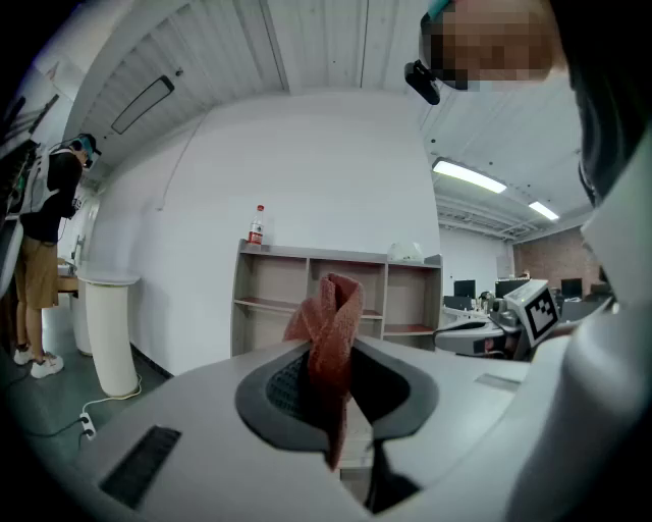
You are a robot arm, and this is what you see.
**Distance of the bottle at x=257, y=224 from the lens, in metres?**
0.649

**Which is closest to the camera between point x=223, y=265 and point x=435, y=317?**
point x=435, y=317

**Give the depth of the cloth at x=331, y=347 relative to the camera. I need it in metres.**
0.084

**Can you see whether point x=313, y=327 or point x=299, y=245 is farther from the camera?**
point x=299, y=245

